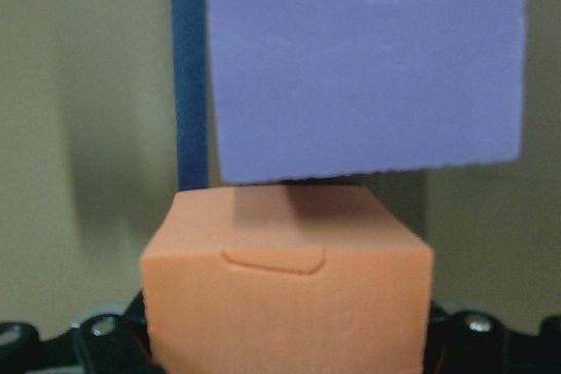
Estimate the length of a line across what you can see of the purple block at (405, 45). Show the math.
Real span ~ 5.8 cm
Edges: (210, 45), (524, 45)
Apparent span = 524 - 210 = 314 px
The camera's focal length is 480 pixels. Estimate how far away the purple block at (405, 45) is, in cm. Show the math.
Depth = focal length * real span / apparent span = 480 * 5.8 / 314 = 8.9 cm
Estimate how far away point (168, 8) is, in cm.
15.0
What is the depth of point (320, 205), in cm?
13.4
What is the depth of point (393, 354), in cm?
8.7
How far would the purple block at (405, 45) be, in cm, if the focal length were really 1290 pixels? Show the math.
Depth = focal length * real span / apparent span = 1290 * 5.8 / 314 = 23.8 cm
